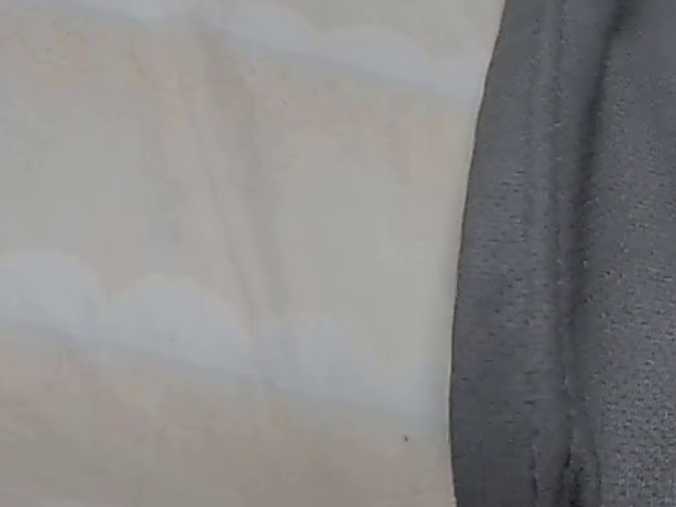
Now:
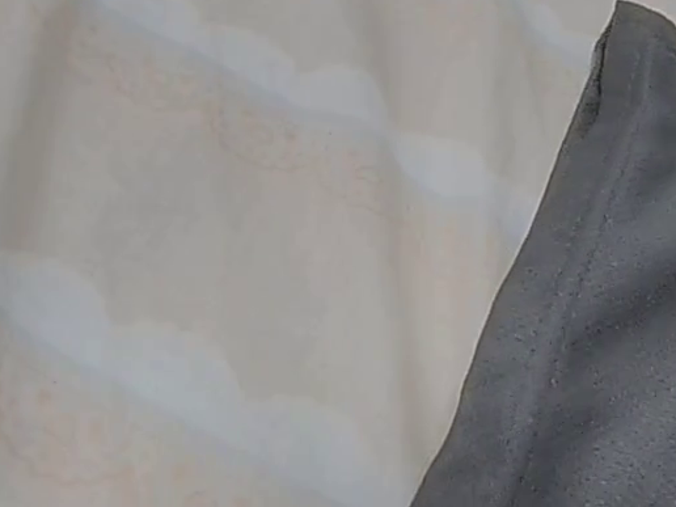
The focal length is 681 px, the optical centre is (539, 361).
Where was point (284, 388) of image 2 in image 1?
out of view
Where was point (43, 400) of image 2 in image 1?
out of view
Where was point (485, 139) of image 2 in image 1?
out of view
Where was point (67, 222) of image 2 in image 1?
out of view
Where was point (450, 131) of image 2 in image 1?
out of view
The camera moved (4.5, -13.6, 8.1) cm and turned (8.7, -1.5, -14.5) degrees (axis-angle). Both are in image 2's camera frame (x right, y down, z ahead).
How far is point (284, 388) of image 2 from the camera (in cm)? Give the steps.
In image 1: out of view, so can't triangulate
Depth ≈ 12.2 cm
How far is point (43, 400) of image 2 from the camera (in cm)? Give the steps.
In image 1: out of view, so can't triangulate
Depth ≈ 10.3 cm
